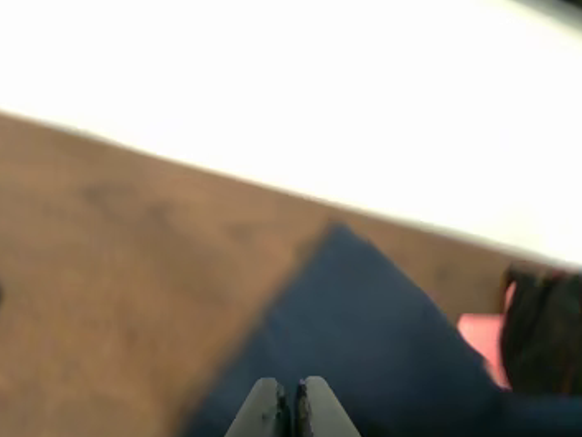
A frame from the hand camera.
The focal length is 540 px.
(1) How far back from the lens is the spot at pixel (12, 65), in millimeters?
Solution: Its depth is about 651 mm.
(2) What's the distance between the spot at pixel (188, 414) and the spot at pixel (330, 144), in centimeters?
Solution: Best guess: 39.2 cm.
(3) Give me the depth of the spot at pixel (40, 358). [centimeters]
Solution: The depth is 55.1 cm.
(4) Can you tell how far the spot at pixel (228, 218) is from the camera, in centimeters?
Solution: About 74.2 cm.
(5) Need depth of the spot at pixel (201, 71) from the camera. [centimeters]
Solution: About 65.3 cm.
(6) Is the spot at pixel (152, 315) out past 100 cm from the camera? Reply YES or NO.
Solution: NO.
